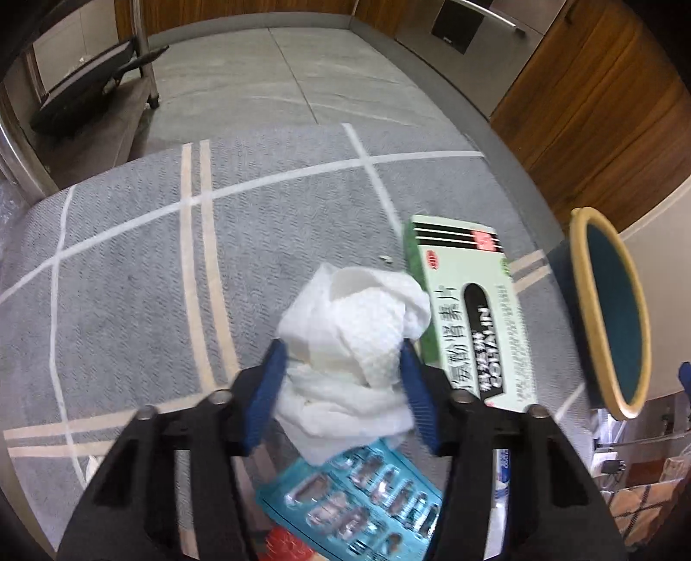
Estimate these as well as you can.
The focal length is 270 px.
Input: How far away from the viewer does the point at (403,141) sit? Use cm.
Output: 20.4
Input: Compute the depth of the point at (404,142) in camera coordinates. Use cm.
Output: 20.4
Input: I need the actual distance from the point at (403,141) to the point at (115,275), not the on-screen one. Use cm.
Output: 24.0
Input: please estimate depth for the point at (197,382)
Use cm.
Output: 11.1
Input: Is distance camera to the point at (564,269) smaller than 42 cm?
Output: Yes
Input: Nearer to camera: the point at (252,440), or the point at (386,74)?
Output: point at (252,440)
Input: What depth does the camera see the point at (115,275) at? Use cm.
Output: 11.7
